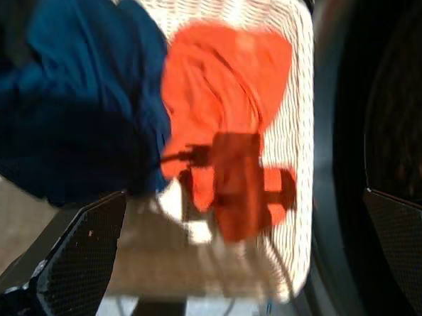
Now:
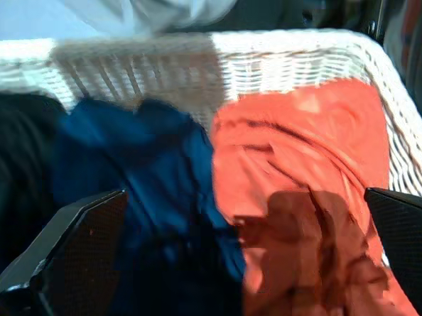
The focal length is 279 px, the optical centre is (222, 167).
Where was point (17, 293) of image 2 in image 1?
on the gripper
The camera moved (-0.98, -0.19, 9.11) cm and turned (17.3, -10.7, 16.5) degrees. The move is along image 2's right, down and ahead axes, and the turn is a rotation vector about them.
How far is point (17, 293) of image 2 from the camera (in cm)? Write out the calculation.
In image 1: it moves with the camera, so can't triangulate
Depth ≈ 5.9 cm
